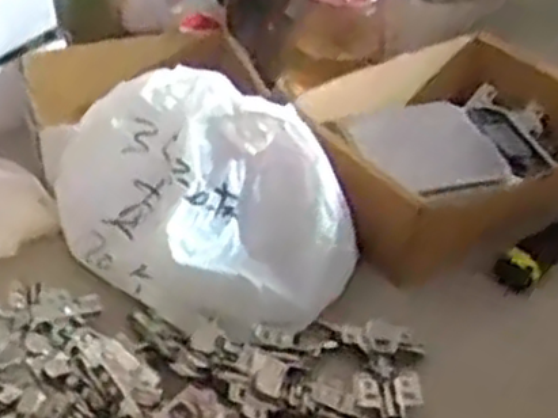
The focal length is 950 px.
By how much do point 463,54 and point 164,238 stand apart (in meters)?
0.447

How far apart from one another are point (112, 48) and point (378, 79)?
31.5 centimetres

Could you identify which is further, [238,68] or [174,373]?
[238,68]

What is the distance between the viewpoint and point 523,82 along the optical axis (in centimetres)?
110.8

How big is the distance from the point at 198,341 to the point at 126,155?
183mm

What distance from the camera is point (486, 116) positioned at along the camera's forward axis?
1062 mm

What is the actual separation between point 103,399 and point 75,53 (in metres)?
0.527

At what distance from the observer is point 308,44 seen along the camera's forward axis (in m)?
1.171

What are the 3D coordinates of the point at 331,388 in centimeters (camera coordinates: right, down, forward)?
(4.4, 15.0, 79.8)

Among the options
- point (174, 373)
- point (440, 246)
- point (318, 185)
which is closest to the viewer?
point (174, 373)

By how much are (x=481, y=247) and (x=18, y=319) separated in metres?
0.500

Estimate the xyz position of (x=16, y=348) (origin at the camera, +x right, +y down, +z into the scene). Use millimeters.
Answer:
(-230, 123, 822)

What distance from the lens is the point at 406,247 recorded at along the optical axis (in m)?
1.029

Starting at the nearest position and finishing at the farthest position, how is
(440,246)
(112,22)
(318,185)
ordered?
1. (318,185)
2. (440,246)
3. (112,22)

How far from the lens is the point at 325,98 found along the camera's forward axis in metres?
1.054

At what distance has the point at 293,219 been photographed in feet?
2.945

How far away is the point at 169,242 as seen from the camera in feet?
2.706

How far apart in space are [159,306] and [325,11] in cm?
44.5

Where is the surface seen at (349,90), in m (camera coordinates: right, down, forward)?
(0.078, -0.131, 1.056)

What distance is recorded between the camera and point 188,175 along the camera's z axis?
32.58 inches

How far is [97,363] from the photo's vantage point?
2.371ft

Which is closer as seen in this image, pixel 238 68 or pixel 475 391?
pixel 475 391

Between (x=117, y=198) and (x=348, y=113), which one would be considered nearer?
(x=117, y=198)
